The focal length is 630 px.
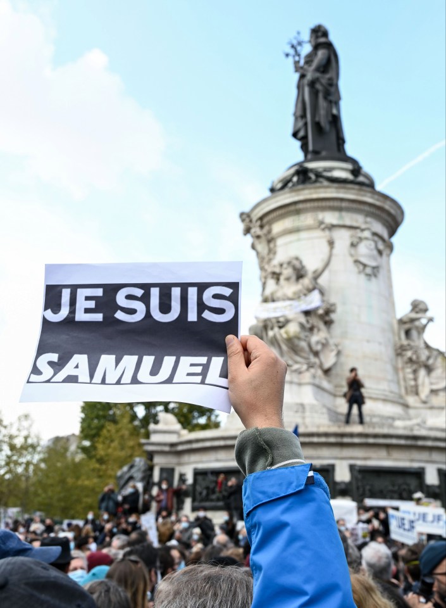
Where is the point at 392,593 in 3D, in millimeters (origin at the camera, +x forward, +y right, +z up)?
(3557, 964, -1642)

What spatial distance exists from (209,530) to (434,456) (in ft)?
22.7

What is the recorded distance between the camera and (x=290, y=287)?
18.3m

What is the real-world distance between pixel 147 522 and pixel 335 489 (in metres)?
6.06

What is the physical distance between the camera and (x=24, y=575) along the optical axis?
1896mm

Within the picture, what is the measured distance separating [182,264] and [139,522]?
35.9 feet

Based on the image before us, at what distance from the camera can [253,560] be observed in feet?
4.75

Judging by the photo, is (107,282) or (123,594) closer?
(107,282)

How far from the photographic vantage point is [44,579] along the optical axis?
1.91m

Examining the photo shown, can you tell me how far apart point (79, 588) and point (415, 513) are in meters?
8.66

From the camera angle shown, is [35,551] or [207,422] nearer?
[35,551]

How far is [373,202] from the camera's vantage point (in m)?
20.5

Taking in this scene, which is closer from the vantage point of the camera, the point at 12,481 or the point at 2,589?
the point at 2,589

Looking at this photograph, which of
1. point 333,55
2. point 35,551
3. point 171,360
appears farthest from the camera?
point 333,55

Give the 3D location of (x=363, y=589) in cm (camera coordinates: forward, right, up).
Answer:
(272, 61, -124)

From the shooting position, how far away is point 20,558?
6.57 feet

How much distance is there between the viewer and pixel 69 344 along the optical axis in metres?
2.55

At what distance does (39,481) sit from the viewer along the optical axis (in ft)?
130

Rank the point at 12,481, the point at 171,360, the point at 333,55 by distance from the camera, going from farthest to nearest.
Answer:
the point at 12,481 → the point at 333,55 → the point at 171,360

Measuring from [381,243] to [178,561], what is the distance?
1635cm

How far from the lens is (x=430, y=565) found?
3621mm

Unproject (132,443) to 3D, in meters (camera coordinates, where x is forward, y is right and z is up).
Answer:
(39.41, -5.70, -8.79)

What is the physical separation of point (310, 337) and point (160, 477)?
18.6ft
